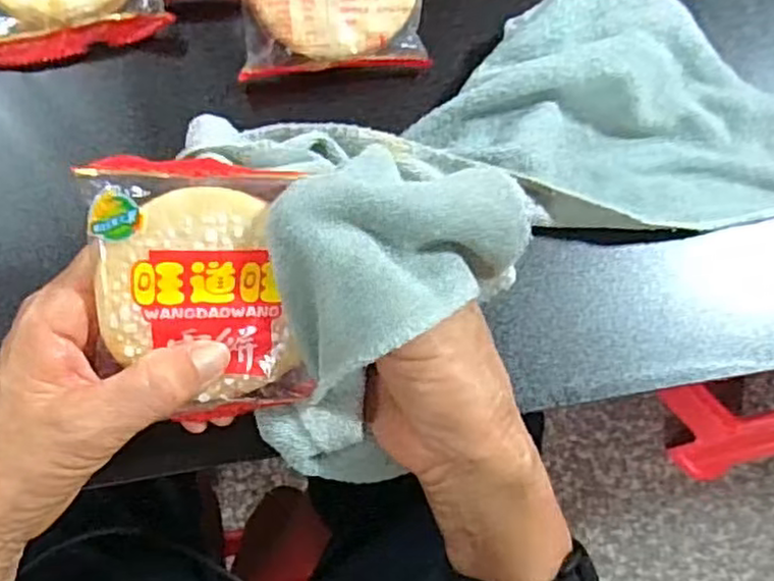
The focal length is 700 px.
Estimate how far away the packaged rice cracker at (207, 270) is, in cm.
25.1
